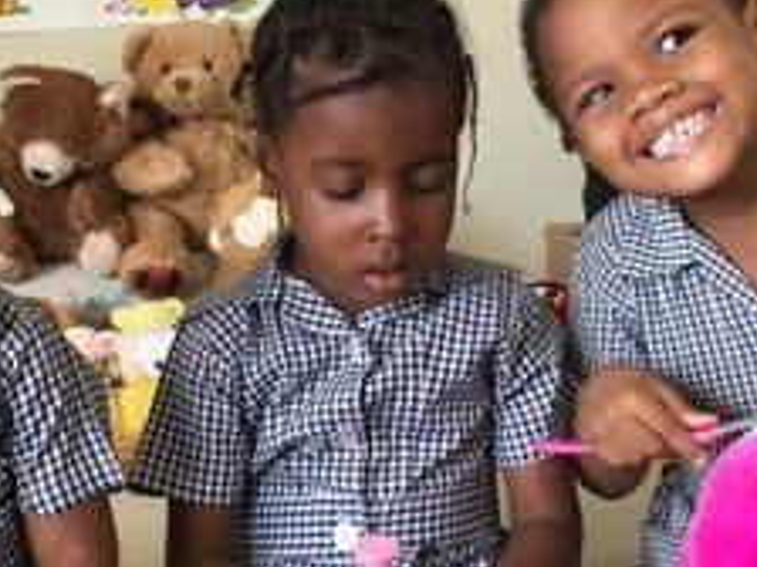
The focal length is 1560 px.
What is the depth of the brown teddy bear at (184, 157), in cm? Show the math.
Endpoints: (174, 21), (191, 293)
Real span ≈ 38.9 cm
Span in the image = √((191 - 174)² + (293 - 21)²) = 273 px
Depth = focal length × real span / span in the image = 1560 × 38.9 / 273 = 222.3 cm
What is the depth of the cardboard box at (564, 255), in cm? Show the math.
Endpoints: (564, 221), (564, 283)
Real span ≈ 9.0 cm
Span in the image = 283 - 221 = 62 px
Depth = focal length × real span / span in the image = 1560 × 9.0 / 62 = 226.5 cm
